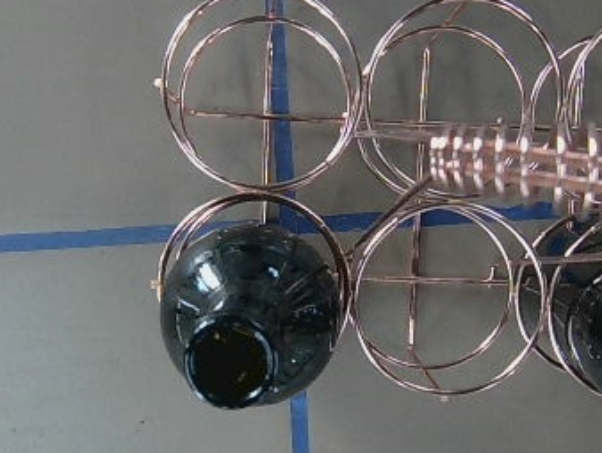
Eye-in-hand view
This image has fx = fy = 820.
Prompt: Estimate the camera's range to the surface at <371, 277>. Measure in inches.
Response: 18.4 in

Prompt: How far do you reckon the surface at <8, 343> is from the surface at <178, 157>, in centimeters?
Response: 14.6 cm

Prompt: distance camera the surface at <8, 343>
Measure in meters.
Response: 0.475 m

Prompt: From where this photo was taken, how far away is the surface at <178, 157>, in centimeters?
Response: 47.2 cm

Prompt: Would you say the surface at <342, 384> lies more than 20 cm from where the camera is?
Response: yes

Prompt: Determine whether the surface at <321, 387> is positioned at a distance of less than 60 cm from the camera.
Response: yes

